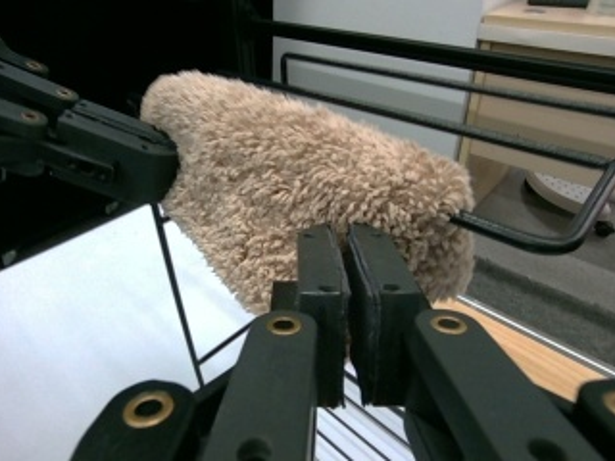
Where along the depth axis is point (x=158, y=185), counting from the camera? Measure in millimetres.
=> around 154 millimetres
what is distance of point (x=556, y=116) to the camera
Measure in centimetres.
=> around 117.9 centimetres
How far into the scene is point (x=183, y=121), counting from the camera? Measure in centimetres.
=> around 15.3 centimetres
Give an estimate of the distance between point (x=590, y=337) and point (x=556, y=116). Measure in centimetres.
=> around 63.1 centimetres
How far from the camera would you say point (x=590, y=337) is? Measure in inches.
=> around 46.3 inches
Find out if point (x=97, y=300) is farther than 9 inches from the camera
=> yes
